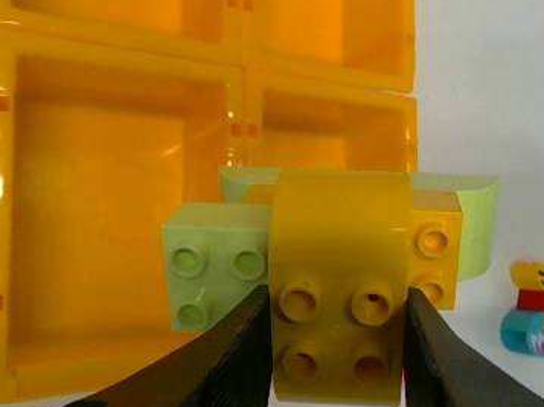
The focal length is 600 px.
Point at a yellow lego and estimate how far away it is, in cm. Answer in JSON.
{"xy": [342, 224], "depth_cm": 13.2}
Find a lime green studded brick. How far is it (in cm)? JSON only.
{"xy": [214, 243], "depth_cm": 14.5}
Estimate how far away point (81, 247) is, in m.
0.35
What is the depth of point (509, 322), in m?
0.53
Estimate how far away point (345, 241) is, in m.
0.13
